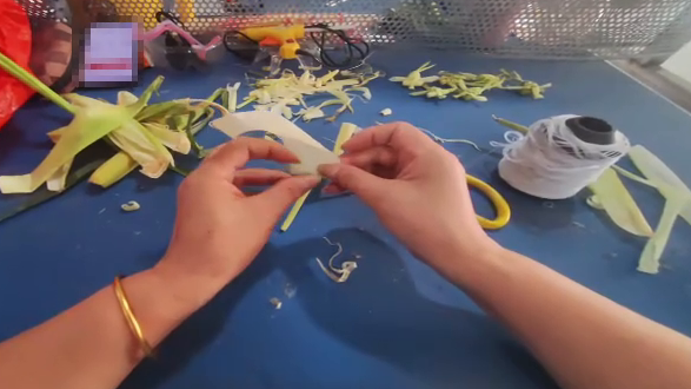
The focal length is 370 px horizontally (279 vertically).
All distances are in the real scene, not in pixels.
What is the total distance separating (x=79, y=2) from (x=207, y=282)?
588 millimetres

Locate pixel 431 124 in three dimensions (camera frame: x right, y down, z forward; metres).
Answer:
(0.103, -0.116, 0.478)

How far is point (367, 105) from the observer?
48.2cm

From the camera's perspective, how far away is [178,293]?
0.200 m

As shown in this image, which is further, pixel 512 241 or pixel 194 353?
pixel 512 241

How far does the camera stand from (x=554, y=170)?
358mm

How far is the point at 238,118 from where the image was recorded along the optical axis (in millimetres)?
215

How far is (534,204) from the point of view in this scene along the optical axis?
0.403m

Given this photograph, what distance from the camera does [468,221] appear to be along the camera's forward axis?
0.242m

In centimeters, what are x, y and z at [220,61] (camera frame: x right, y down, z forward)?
(-18.5, -26.3, 50.9)

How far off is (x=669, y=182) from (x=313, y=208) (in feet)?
1.187

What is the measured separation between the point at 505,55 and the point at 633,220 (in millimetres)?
407

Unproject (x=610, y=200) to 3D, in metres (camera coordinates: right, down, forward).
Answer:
(0.236, 0.003, 0.401)

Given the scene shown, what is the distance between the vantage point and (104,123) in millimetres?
338

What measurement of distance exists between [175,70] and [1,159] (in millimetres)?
270

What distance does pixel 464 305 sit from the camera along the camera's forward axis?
1.036 feet

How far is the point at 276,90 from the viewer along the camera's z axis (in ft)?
1.548

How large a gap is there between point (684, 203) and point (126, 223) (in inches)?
20.58

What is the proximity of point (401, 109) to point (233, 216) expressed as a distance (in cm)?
34.4
